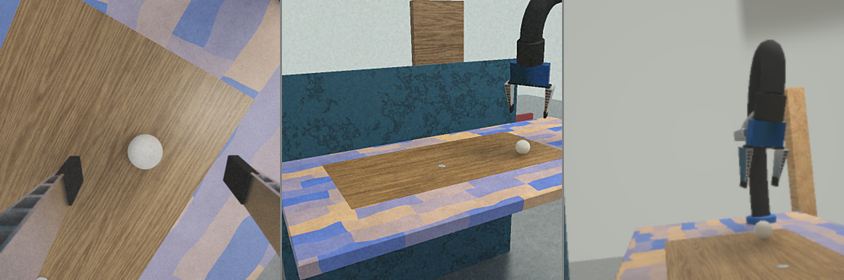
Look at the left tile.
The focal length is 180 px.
From the camera's viewpoint, the closer of the ball at pixel (145, 151) and point (9, 47) is the ball at pixel (145, 151).
From the camera's viewpoint, the closer of point (216, 5) and point (0, 120) is point (216, 5).
The z-distance from the camera to point (145, 79) is 227 millimetres.
From the lens, point (20, 77) is about 235 millimetres away.
From the viewpoint of this photo, point (72, 122) is 239 millimetres away.
The scene depth at point (117, 259) is 262 millimetres.
The direct distance between the ball at pixel (145, 151) and point (145, 79) works out to 96 millimetres.
